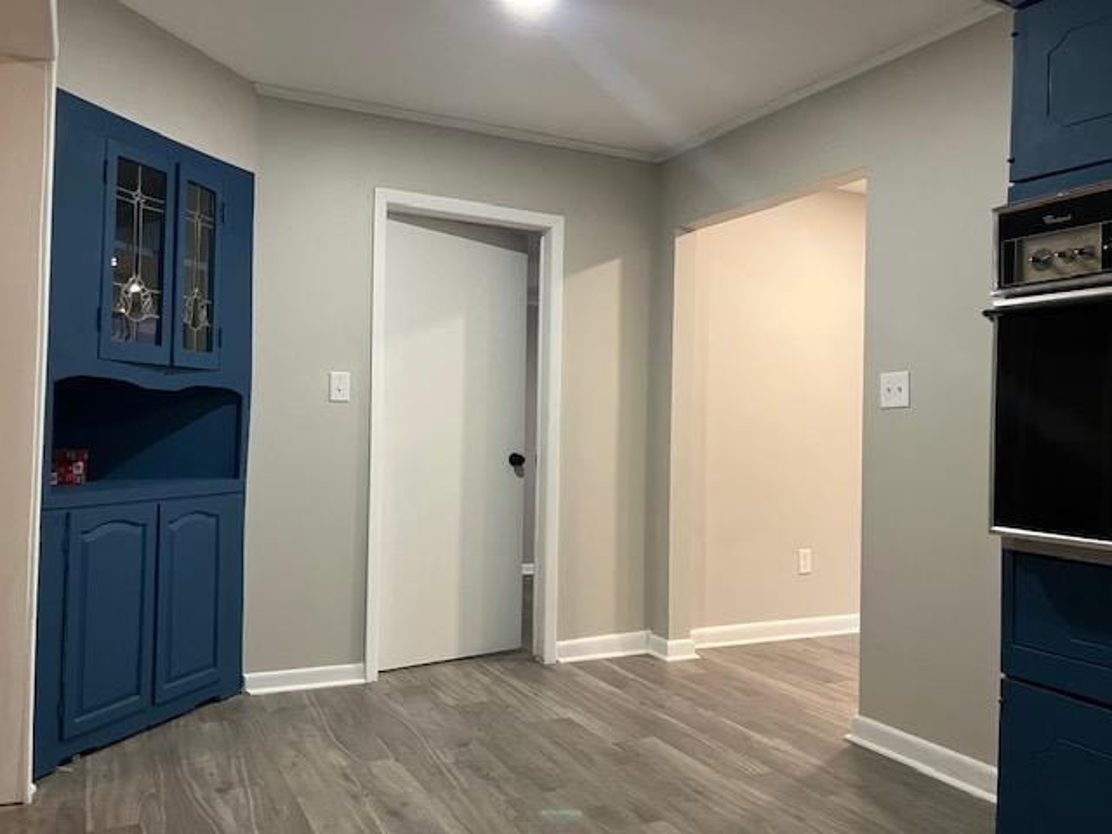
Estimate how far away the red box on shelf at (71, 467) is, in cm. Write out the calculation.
Edge pixels: (51, 467), (88, 467)
Physical span ≈ 13.0 cm
Span in the image = 88 - 51 = 37 px
Focal length ≈ 920 px
Distance = focal length × physical span / span in the image = 920 × 13.0 / 37 = 323.2 cm
